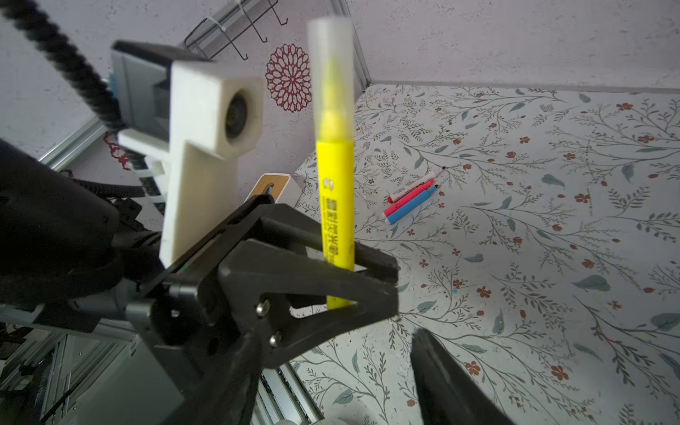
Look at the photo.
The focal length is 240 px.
Question: Nudging the white pen at <402, 191> sideways with fingers on its right side in the camera's view: away from the gripper or toward the gripper?
A: away from the gripper
B: toward the gripper
Answer: B

Question: If a grayscale depth render shows close things white and distant things black, which would be whiter, the white pen at <402, 191> or the yellow pen at <329, 31>?
A: the yellow pen
B: the white pen
Answer: A

